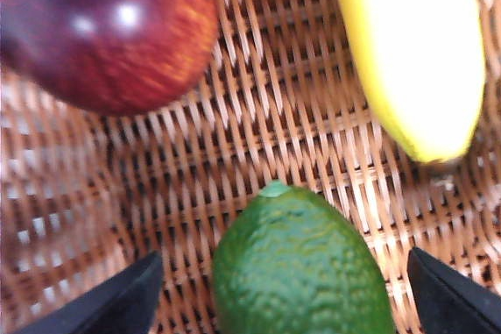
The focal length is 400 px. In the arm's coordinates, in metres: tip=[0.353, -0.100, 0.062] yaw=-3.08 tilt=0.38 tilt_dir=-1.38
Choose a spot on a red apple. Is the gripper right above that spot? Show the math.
Red apple: at (106, 28)
Going straight down, the gripper lands at: (290, 260)
Offset right in the picture ≈ -0.045 m
Offset up in the picture ≈ 0.064 m
Picture right, in the arm's axes = (cos(yaw), sin(yaw)) = (cos(-3.08), sin(-3.08)) = (-0.998, -0.062)
Picture up, in the arm's axes = (-sin(yaw), cos(yaw)) = (0.062, -0.998)
Move = offset right × picture right + offset up × picture up = -0.045 × (-0.998, -0.062) + 0.064 × (0.062, -0.998) = (0.049, -0.061) m
Goal = tip + move = (0.353, -0.100) + (0.049, -0.061) = (0.402, -0.161) m
Length of the move = √(0.049² + (-0.061)²) = 0.078 m
Lined up (within 0.02 m)? 0.078 ≥ 0.02, so no
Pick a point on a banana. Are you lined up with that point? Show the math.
Banana: at (416, 52)
Going straight down, the gripper lands at: (290, 260)
Offset right in the picture ≈ 0.038 m
Offset up in the picture ≈ 0.063 m
Picture right, in the arm's axes = (cos(yaw), sin(yaw)) = (cos(-3.08), sin(-3.08)) = (-0.998, -0.062)
Picture up, in the arm's axes = (-sin(yaw), cos(yaw)) = (0.062, -0.998)
Move = offset right × picture right + offset up × picture up = 0.038 × (-0.998, -0.062) + 0.063 × (0.062, -0.998) = (-0.034, -0.065) m
Goal = tip + move = (0.353, -0.100) + (-0.034, -0.065) = (0.319, -0.165) m
Length of the move = √((-0.034)² + (-0.065)²) = 0.073 m
Lined up (within 0.02 m)? 0.073 ≥ 0.02, so no
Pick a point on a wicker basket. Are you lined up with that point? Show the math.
Wicker basket: at (289, 130)
Going straight down, the gripper lands at: (290, 260)
Offset right in the picture ≈ -0.001 m
Offset up in the picture ≈ 0.044 m
Picture right, in the arm's axes = (cos(yaw), sin(yaw)) = (cos(-3.08), sin(-3.08)) = (-0.998, -0.062)
Picture up, in the arm's axes = (-sin(yaw), cos(yaw)) = (0.062, -0.998)
Move = offset right × picture right + offset up × picture up = -0.001 × (-0.998, -0.062) + 0.044 × (0.062, -0.998) = (0.004, -0.044) m
Goal = tip + move = (0.353, -0.100) + (0.004, -0.044) = (0.357, -0.144) m
Length of the move = √(0.004² + (-0.044)²) = 0.044 m
Lined up (within 0.02 m)? 0.044 ≥ 0.02, so no
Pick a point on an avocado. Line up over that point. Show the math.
Avocado: at (302, 291)
Going straight down, the gripper lands at: (290, 260)
Offset right in the picture ≈ 0.004 m
Offset up in the picture ≈ -0.003 m
Picture right, in the arm's axes = (cos(yaw), sin(yaw)) = (cos(-3.08), sin(-3.08)) = (-0.998, -0.062)
Picture up, in the arm's axes = (-sin(yaw), cos(yaw)) = (0.062, -0.998)
Move = offset right × picture right + offset up × picture up = 0.004 × (-0.998, -0.062) + (-0.003) × (0.062, -0.998) = (-0.004, 0.003) m
Goal = tip + move = (0.353, -0.100) + (-0.004, 0.003) = (0.349, -0.097) m
Length of the move = √((-0.004)² + 0.003²) = 0.005 m
Lined up before the move (within 0.02 m)? 0.005 < 0.02, so yes
